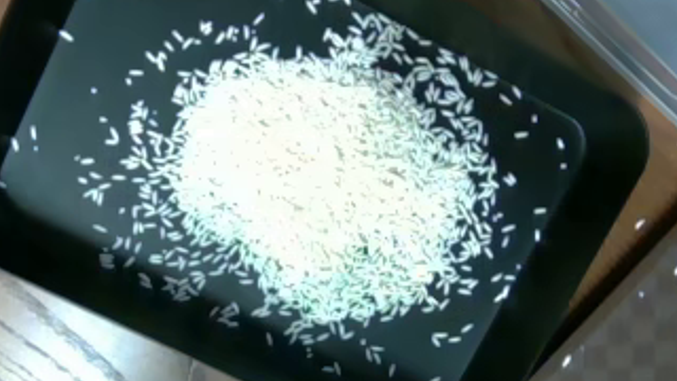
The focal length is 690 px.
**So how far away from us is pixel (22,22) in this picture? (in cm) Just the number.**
30

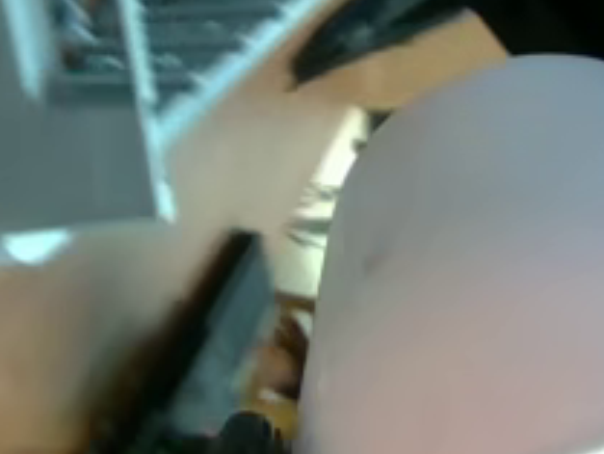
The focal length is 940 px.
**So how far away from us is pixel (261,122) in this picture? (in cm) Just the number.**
71

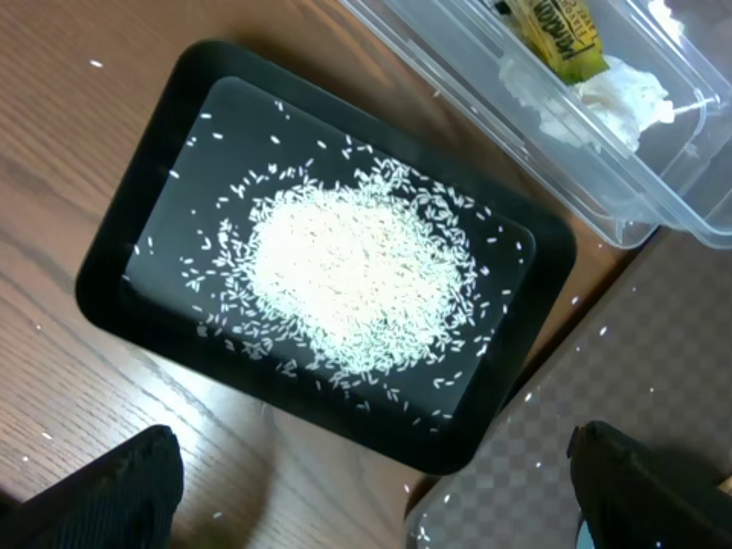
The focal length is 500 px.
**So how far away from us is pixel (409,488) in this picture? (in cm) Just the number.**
36

